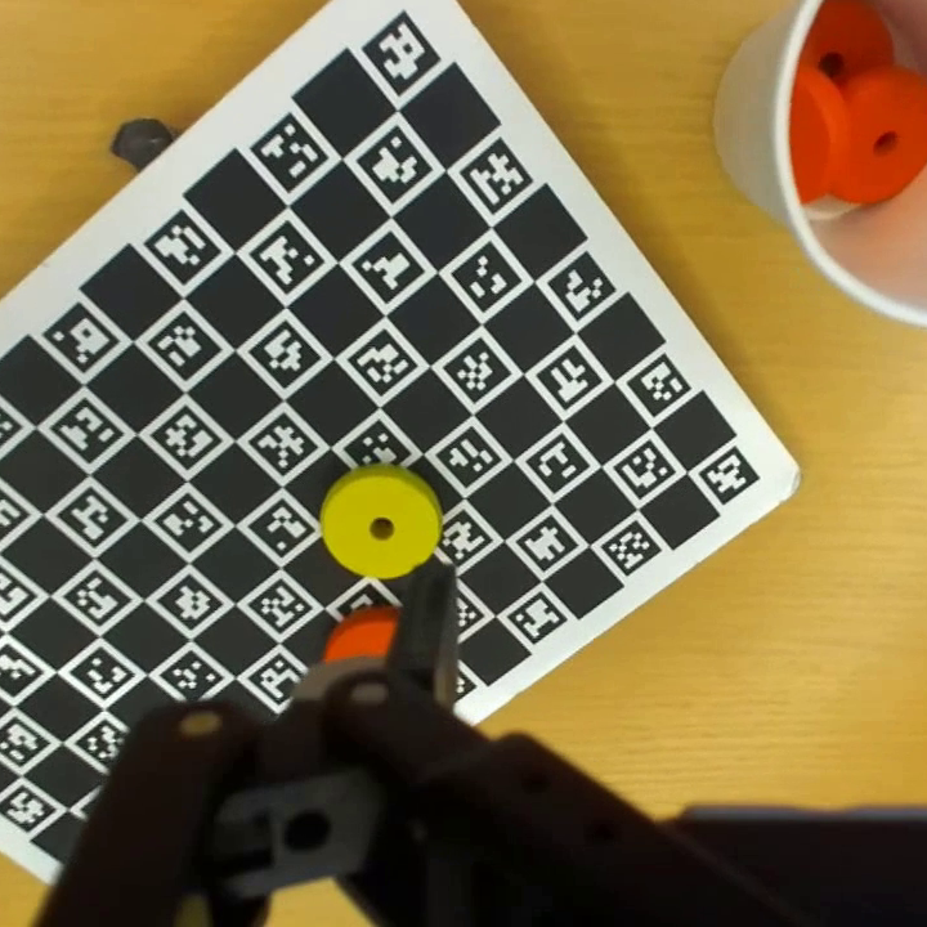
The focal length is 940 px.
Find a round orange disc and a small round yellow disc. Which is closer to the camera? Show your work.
Round orange disc: at (820, 126), depth ~ 24.2 cm
Small round yellow disc: at (380, 513), depth ~ 28.7 cm
Compare the depths: 24.2 < 28.7
Closer: round orange disc
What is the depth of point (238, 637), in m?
0.31
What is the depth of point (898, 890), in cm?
8.6
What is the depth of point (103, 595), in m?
0.30
